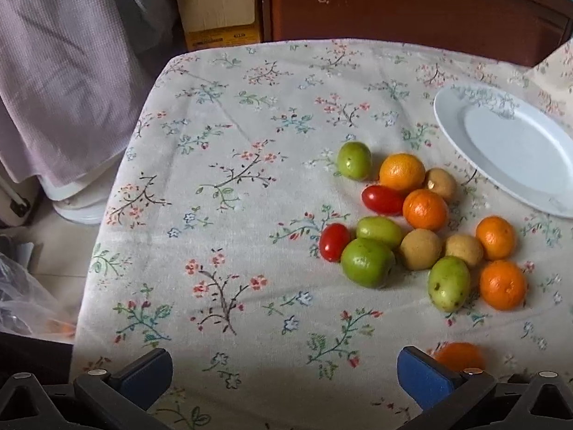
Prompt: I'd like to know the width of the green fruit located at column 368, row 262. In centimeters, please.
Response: I'd put it at 2.9 centimeters.

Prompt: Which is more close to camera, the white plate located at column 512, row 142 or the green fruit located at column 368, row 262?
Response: Going with the green fruit.

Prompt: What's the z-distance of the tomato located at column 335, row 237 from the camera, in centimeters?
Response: Depth: 21.4 centimeters.

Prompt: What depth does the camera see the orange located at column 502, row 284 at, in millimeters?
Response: The camera is 185 millimeters from the orange located at column 502, row 284.

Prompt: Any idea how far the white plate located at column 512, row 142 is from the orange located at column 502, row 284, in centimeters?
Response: ~20.3 centimeters

